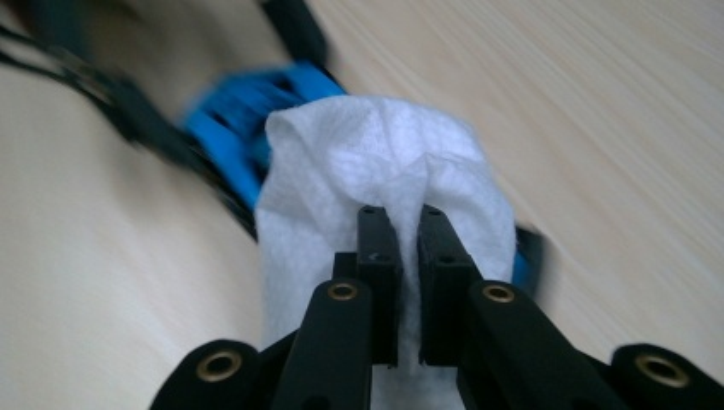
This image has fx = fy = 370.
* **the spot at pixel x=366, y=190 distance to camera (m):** 0.11
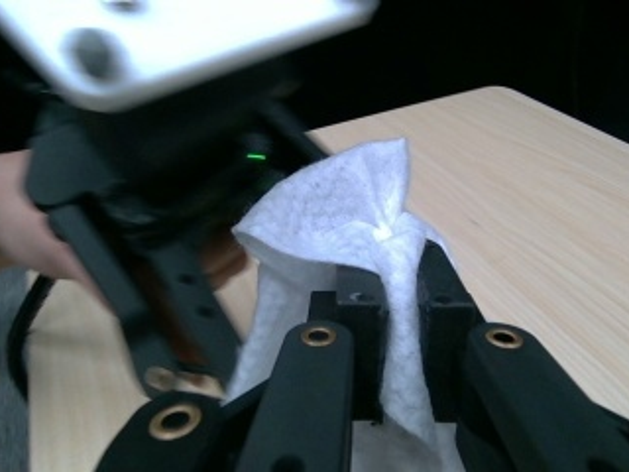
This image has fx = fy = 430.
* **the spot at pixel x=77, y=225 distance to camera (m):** 0.11
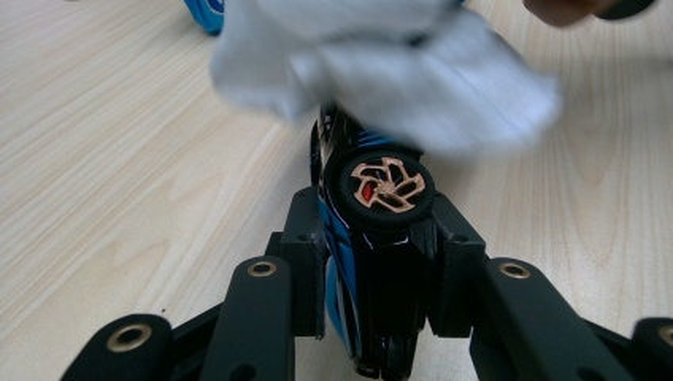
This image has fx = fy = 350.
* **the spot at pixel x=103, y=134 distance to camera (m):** 0.20
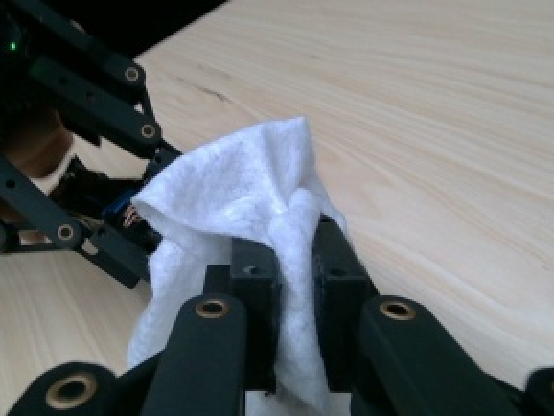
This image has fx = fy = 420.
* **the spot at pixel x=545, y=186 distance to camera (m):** 0.21
